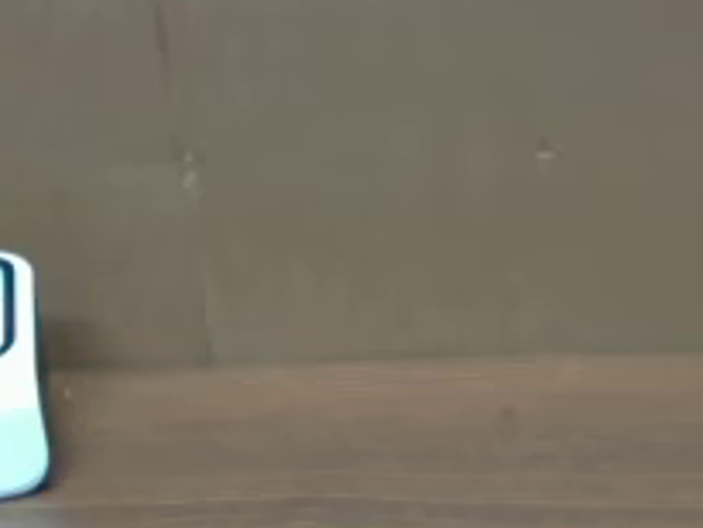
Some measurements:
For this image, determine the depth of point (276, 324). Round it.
65 centimeters
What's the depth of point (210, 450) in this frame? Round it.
55 centimeters
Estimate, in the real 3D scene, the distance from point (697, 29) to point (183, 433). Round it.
33 centimeters
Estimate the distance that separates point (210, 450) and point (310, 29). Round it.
22 centimeters
